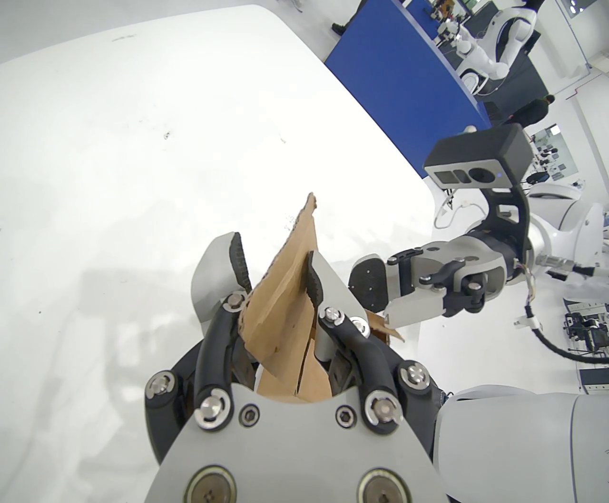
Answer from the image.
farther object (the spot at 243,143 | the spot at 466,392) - the spot at 466,392
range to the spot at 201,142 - 10.2 inches
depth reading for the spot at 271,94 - 14.0 inches
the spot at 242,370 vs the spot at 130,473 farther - the spot at 130,473
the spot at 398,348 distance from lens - 13.1 inches
